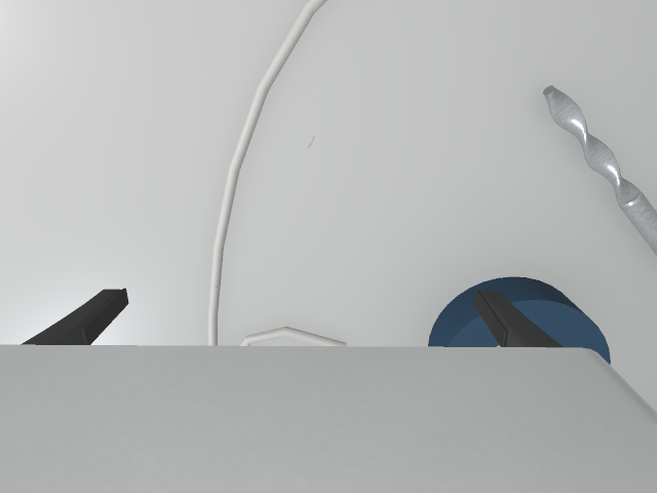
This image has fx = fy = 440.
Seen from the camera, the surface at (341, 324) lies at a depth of 7in.
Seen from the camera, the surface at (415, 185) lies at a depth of 6in.
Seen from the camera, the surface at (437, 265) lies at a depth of 6in.
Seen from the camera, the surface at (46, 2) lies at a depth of 5in.
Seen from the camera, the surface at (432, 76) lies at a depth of 6in.
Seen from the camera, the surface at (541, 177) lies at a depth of 6in.
